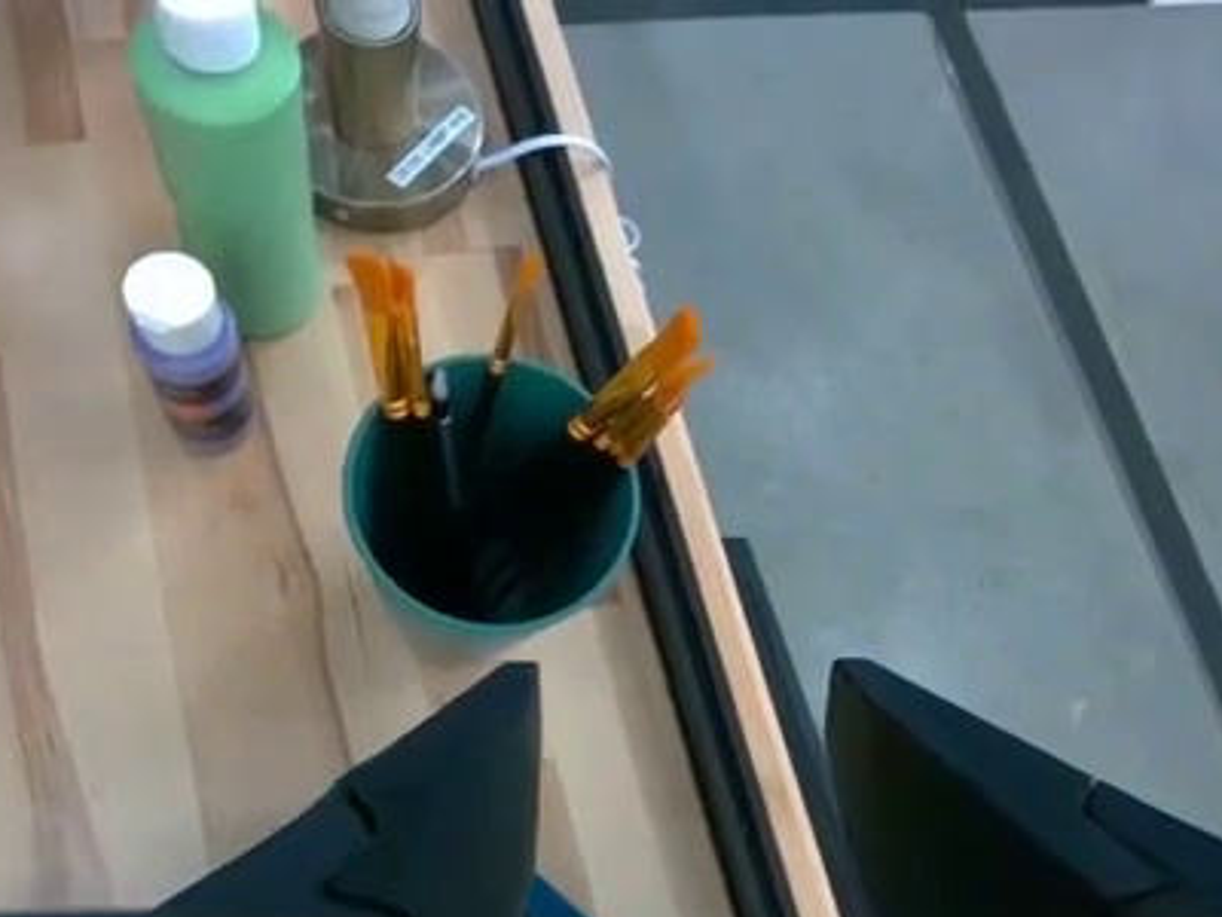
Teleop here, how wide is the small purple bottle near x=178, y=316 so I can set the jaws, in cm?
Around 3.2 cm, I'd say.
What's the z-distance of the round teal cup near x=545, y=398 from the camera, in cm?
Estimated at 31.1 cm.
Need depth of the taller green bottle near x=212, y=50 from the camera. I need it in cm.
Roughly 28.3 cm.
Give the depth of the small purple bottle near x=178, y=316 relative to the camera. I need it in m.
It's about 0.310 m away.
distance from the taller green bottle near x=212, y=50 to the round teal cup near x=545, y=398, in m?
Approximately 0.137 m.
